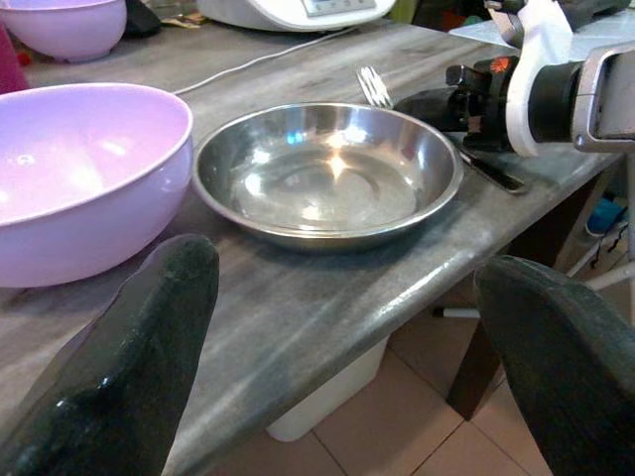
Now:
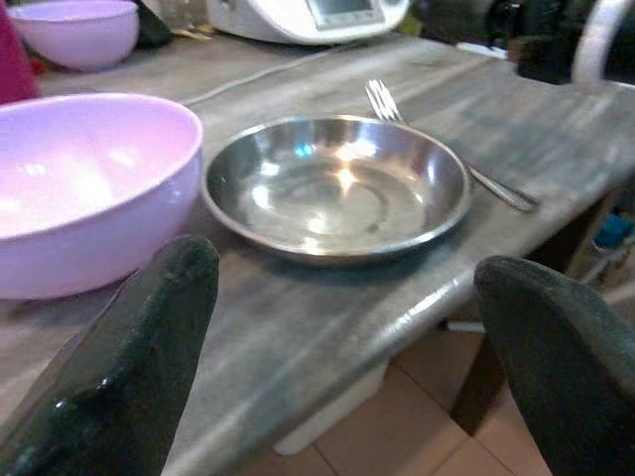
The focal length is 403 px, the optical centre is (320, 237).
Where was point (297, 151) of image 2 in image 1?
[288, 138]
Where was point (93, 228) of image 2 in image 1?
[85, 216]
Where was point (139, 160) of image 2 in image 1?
[130, 149]
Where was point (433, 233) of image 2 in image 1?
[423, 216]
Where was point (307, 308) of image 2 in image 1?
[299, 293]
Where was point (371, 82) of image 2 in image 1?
[363, 69]
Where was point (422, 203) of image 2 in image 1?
[412, 188]
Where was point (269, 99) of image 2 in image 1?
[260, 88]
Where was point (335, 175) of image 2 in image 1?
[327, 161]
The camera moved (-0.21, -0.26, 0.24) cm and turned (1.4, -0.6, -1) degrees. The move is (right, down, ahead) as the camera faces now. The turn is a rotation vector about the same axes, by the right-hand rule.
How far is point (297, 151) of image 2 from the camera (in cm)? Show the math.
Match in image 1: (288, 138)
Lens distortion: small
Corrected for the turn = (288, 138) rotated by (-1.4, 0.6, 1) degrees = (294, 148)
Disparity in x = 294 - 297 = -3 px, too small to triangulate
Estimated depth ≈ 28.2 cm
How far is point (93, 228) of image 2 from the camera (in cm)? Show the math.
Match in image 1: (85, 216)
Lens distortion: small
Corrected for the turn = (85, 216) rotated by (-1.4, 0.6, 1) degrees = (91, 222)
Disparity in y = 222 - 228 = -6 px, too small to triangulate
Estimated depth ≈ 14.6 cm
